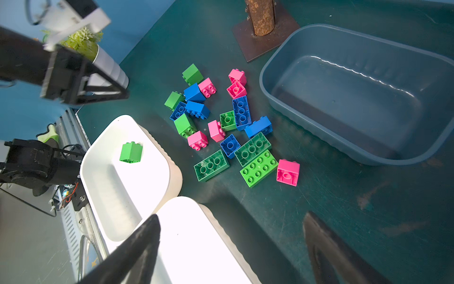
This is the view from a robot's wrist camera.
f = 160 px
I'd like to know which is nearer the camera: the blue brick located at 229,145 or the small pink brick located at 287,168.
small pink brick
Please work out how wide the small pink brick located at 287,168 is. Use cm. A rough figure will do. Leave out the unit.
3
